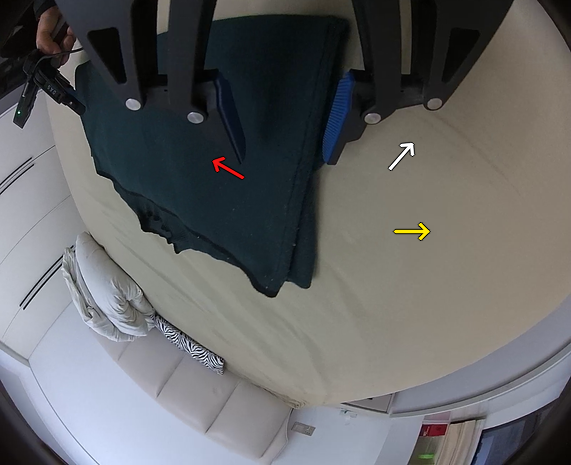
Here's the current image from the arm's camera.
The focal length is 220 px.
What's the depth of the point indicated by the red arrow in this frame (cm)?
16.9cm.
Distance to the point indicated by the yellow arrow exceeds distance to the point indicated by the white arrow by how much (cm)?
2.5cm.
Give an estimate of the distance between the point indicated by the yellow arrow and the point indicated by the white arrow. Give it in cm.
6.6cm.
